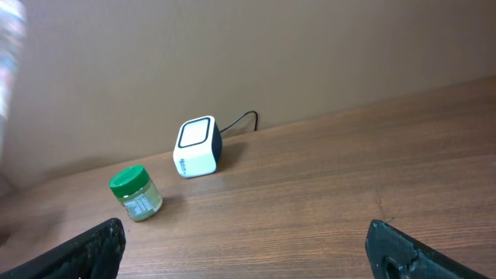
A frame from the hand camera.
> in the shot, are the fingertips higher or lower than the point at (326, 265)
In the shot, the fingertips appear higher than the point at (326, 265).
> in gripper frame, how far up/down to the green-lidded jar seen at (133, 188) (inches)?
Move 7.3in down.
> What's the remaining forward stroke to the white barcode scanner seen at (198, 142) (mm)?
400mm or so.
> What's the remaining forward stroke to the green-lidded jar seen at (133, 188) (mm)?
281mm or so.
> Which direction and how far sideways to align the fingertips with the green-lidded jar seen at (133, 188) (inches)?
Around 7.6in to the left.
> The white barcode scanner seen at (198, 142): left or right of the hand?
left
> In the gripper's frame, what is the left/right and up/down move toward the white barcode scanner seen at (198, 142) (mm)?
Go 100mm to the left and 154mm down.
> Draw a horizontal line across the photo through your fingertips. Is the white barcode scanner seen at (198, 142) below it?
No.
